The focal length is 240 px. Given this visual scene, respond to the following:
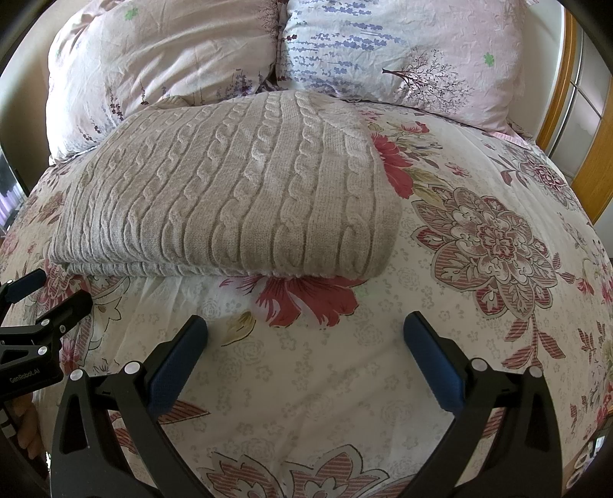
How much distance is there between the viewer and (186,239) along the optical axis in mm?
91

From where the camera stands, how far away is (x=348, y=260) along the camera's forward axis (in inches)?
3.59

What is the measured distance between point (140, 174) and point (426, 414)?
0.203 m

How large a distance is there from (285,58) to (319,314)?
33.3 centimetres

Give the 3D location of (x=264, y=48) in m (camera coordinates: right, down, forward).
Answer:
(-0.059, -0.275, 0.234)

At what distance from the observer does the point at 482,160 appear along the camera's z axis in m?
0.215

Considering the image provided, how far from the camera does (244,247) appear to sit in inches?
3.63

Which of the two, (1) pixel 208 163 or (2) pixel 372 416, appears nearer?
(2) pixel 372 416

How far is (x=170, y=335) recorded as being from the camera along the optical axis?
0.341 ft

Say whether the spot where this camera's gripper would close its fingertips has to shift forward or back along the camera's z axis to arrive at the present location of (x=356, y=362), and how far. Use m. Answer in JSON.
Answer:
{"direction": "back", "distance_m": 0.032}

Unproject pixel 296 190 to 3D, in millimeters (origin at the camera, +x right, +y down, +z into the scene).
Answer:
(-5, -26, 105)

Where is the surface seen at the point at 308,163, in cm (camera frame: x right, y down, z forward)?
(0.1, -4.5, 11.8)

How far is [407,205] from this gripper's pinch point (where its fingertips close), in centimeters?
10.5

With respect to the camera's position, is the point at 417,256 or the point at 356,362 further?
the point at 417,256

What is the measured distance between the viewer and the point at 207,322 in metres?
0.109

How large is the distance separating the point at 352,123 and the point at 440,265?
111 millimetres

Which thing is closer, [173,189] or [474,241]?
[173,189]

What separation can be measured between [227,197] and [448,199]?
0.168 metres

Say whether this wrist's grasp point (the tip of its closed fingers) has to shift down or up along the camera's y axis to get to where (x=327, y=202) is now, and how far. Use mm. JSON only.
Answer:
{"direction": "up", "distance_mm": 56}

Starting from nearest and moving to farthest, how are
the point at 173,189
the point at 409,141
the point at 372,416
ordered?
the point at 372,416
the point at 173,189
the point at 409,141

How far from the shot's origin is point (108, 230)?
9.4cm

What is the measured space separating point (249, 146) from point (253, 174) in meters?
0.030

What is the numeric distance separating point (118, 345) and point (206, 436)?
7.5 cm

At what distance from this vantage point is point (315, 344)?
0.337 ft

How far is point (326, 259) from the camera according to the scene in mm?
92

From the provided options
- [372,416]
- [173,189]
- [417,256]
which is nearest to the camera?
[372,416]

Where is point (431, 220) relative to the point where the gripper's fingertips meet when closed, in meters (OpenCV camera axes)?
(0.088, -0.057, 0.023)
